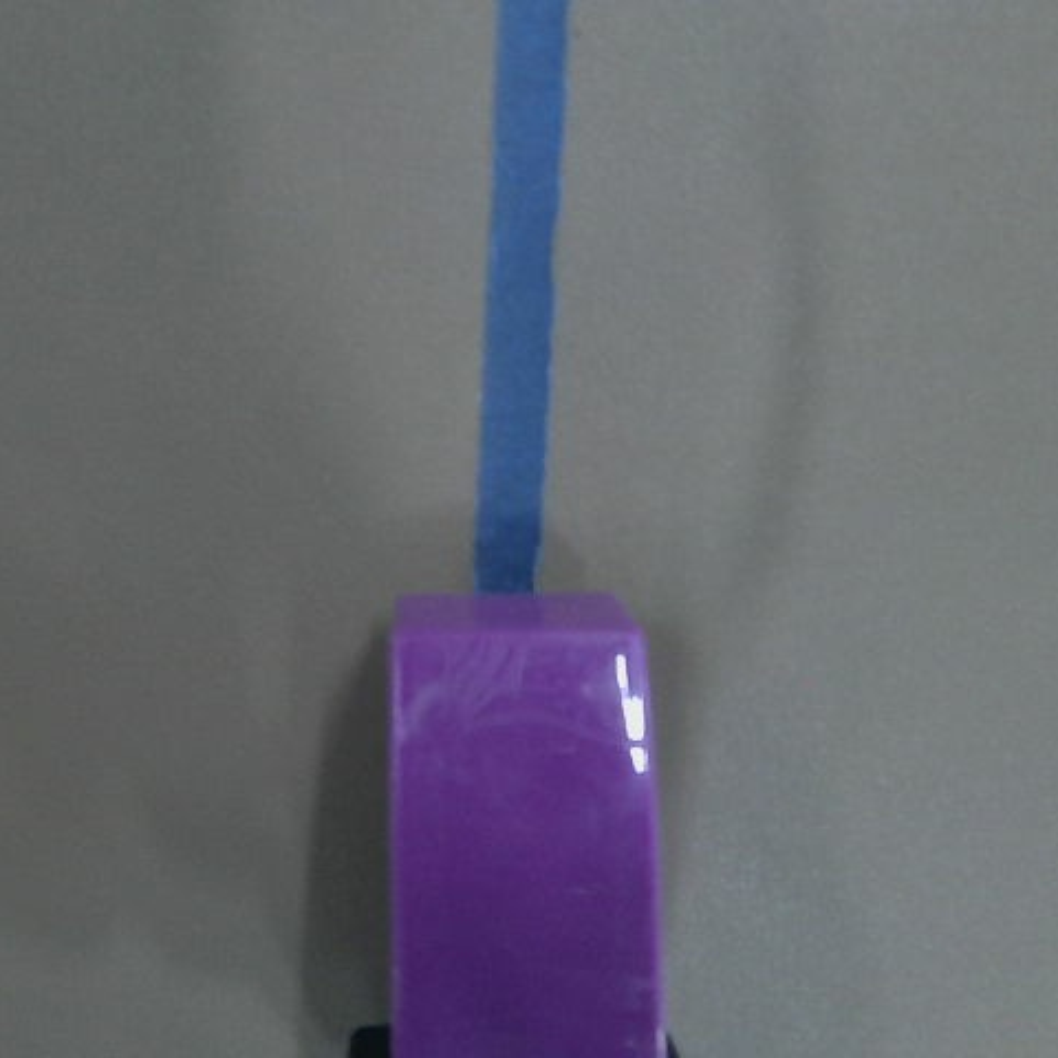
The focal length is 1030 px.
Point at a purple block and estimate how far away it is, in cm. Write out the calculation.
Position in the image: (523, 827)
Opposite edges: (393, 827), (656, 825)
Size in the image = √((656 - 393)² + (827 - 825)²) = 263 px
Real size ≈ 3.1 cm
Depth = focal length × real size / size in the image = 1030 × 3.1 / 263 = 12.1 cm
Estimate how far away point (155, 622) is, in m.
0.15
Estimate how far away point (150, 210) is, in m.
0.14
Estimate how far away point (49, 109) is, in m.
0.14
